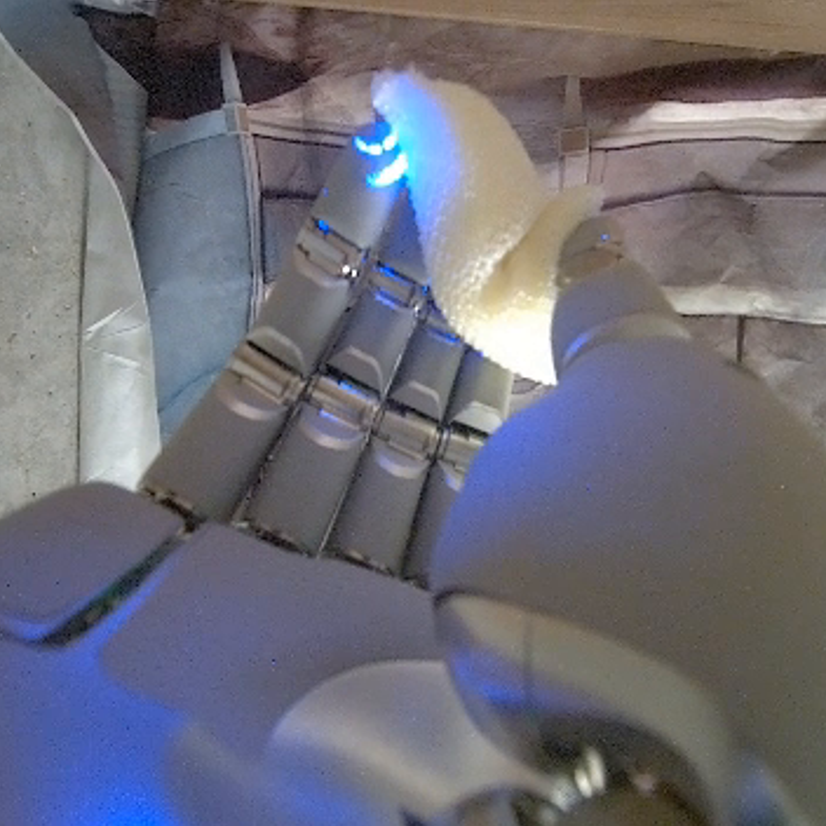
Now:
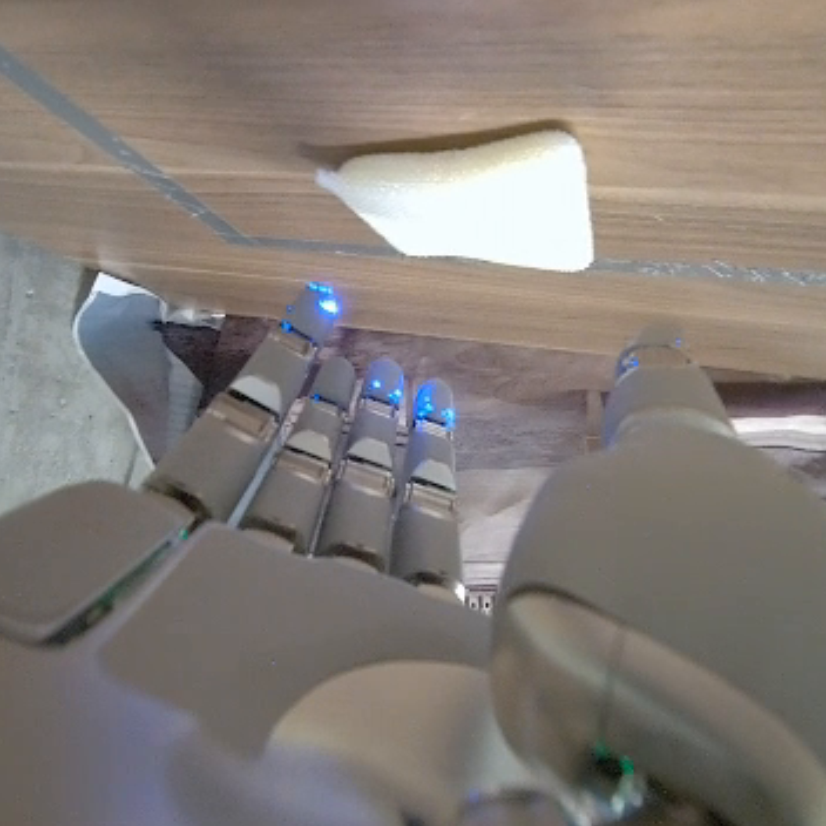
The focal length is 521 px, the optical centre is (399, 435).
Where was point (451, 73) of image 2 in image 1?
out of view
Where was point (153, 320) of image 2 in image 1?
[74, 3]
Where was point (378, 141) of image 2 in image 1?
out of view
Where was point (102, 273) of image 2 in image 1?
out of view
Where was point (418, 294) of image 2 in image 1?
out of view
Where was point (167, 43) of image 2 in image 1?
out of view
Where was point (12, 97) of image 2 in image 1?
out of view
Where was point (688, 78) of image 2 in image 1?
out of view
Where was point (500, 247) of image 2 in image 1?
out of view
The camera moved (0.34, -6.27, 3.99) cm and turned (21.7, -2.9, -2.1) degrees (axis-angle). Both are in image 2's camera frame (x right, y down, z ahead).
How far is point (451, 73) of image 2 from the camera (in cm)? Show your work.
Same point in image 1: out of view, so can't triangulate
Estimated depth ≈ 16.1 cm
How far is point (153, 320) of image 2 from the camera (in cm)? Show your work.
Same point in image 1: (74, 3)
Lens distortion: small, but non-square pixels can throw off triangulation
Estimated depth ≈ 61.8 cm
